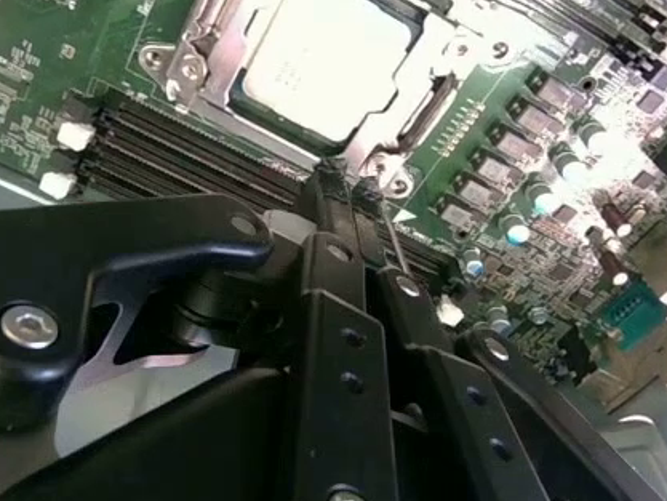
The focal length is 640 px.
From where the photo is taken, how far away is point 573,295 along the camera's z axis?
0.257 meters

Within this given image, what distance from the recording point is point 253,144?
217 mm

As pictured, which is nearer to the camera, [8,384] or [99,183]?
[8,384]

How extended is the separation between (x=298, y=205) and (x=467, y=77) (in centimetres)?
8.3

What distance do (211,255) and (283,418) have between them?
34 millimetres

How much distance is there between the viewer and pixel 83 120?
0.629ft

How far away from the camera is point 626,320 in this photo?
0.257 m

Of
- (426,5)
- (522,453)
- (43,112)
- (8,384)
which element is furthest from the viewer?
(43,112)

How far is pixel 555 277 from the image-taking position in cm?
25.3

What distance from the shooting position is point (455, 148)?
0.220m

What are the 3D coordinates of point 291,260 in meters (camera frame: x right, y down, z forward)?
(-0.008, 0.002, 0.119)

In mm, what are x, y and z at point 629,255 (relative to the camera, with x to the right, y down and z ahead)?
(110, 2, 244)

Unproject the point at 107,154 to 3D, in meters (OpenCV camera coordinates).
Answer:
(-0.077, -0.033, 0.212)

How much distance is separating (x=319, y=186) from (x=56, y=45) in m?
0.107

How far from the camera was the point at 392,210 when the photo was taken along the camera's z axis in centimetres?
23.4

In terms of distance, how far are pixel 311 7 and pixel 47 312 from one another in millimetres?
139

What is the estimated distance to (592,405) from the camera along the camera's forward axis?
10.21 inches

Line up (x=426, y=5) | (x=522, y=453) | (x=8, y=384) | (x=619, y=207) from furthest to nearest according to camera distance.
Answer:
(x=619, y=207) > (x=426, y=5) > (x=522, y=453) > (x=8, y=384)

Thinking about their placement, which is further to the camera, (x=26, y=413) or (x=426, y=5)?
(x=426, y=5)

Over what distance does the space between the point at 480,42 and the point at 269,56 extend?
6.4 centimetres

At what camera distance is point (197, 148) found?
0.700 feet

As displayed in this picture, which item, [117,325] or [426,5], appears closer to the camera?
[117,325]

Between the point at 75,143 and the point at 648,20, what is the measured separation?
0.177 m
